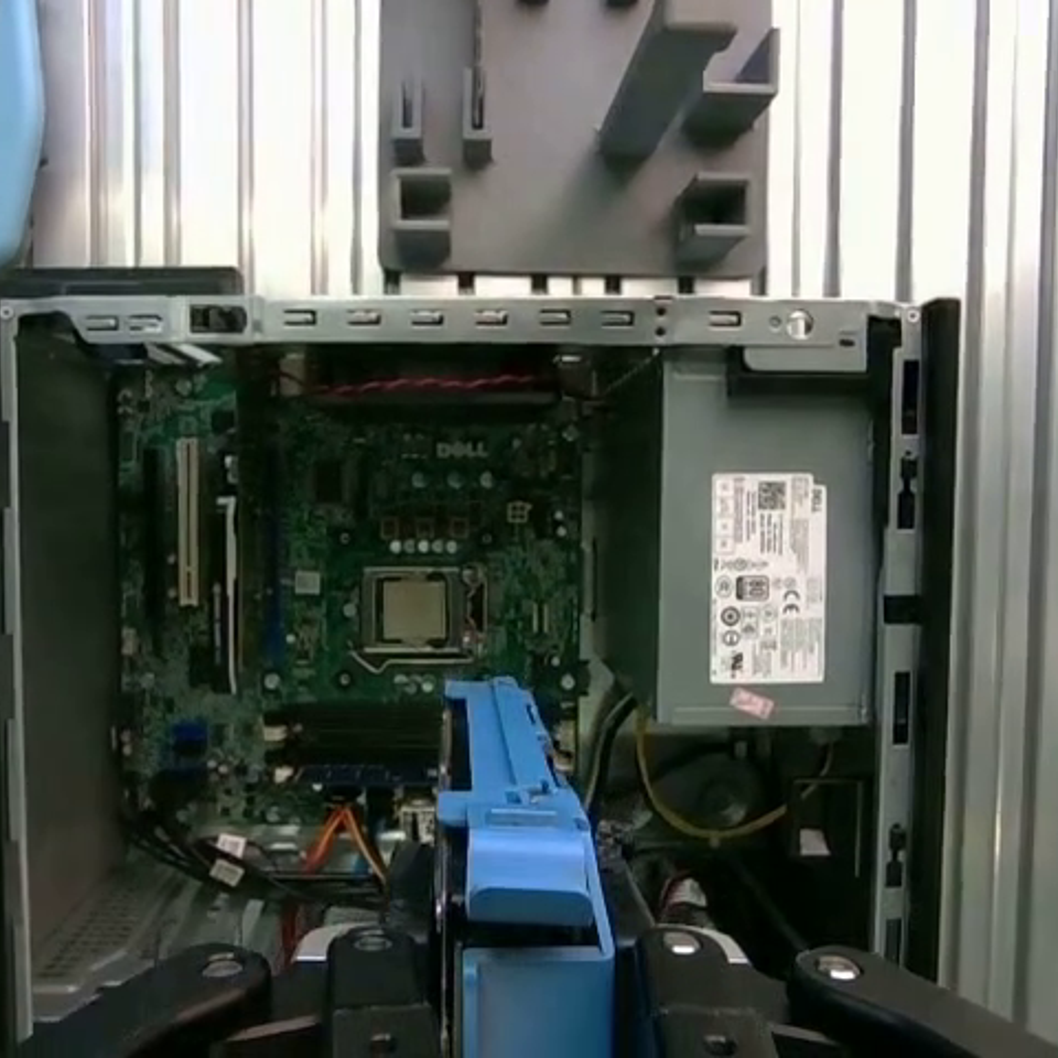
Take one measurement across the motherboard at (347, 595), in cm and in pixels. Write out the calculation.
Actual size ≈ 24.2 cm
Opposite edges: (122, 595), (580, 595)
Size in the image = 580 - 122 = 458 px
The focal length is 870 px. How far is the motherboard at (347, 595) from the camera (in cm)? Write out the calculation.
Distance from the camera = focal length * actual size / size in the image = 870 * 24.2 / 458 = 46.0 cm
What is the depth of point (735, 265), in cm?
46.6
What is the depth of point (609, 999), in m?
0.117
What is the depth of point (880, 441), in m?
0.314
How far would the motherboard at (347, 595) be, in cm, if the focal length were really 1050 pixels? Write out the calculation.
Distance from the camera = focal length * actual size / size in the image = 1050 * 24.2 / 458 = 55.5 cm
